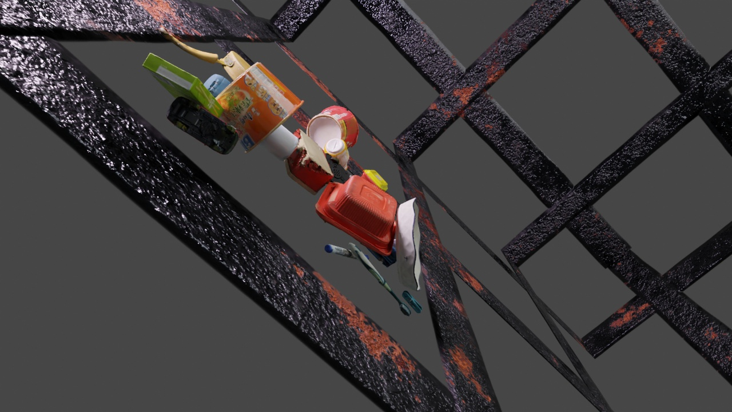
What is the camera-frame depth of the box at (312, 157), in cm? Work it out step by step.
Opposite edges: (293, 134), (333, 174)
Physical size parallel to the image plane ≈ 12.7 cm
Size in pixels = √((333 − 293)² + (174 − 134)²) = 57 px
Focal length ≈ 520 px
Depth = focal length × physical size / size in pixels = 520 × 12.7 / 57 = 115.9 cm
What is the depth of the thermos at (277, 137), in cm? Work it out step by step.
Opposite edges: (207, 79), (292, 152)
Physical size parallel to the image plane ≈ 23.3 cm
Size in pixels = √((292 − 207)² + (152 − 79)²) = 112 px
Depth = focal length × physical size / size in pixels = 520 × 23.3 / 112 = 108.2 cm
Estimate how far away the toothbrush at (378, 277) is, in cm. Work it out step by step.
Opposite edges: (348, 243), (410, 314)
Physical size parallel to the image plane ≈ 18.1 cm
Size in pixels = √((410 − 348)² + (314 − 243)²) = 94 px
Depth = focal length × physical size / size in pixels = 520 × 18.1 / 94 = 100.1 cm
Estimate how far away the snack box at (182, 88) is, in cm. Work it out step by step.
Opposite edges: (142, 65), (223, 108)
Physical size parallel to the image plane ≈ 15.1 cm
Size in pixels = √((223 − 142)² + (108 − 65)²) = 92 px
Depth = focal length × physical size / size in pixels = 520 × 15.1 / 92 = 85.3 cm
